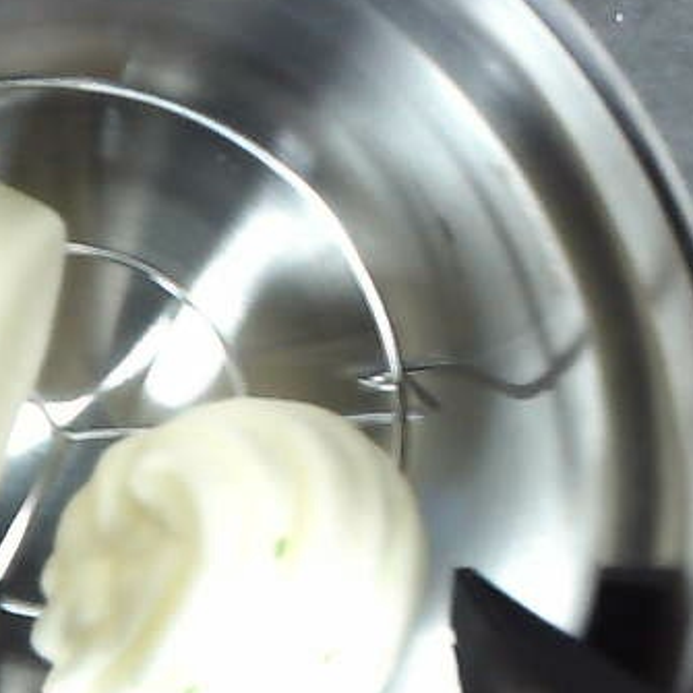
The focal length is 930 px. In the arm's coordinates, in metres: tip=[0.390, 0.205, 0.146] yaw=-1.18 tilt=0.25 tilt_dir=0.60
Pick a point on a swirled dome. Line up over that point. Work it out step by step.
Swirled dome: at (230, 590)
Going straight down, the gripper lands at: (233, 603)
Gap right in the image ≈ 0.000 m
Gap up in the image ≈ 0.004 m
Image right, in the arm's axes = (cos(yaw), sin(yaw)) = (cos(-1.18), sin(-1.18)) = (0.381, -0.925)
Image up, in the arm's axes = (-sin(yaw), cos(yaw)) = (0.925, 0.381)
Move = gap right · image right + gap up · image up = 0.000 · (0.381, -0.925) + 0.004 · (0.925, 0.381) = (0.004, 0.002) m
New position = tip + move = (0.390, 0.205) + (0.004, 0.002) = (0.394, 0.207) m
Length of the move = √(0.004² + 0.002²) = 0.004 m
Already lined up (within 0.02 m)? 0.004 < 0.02, so yes
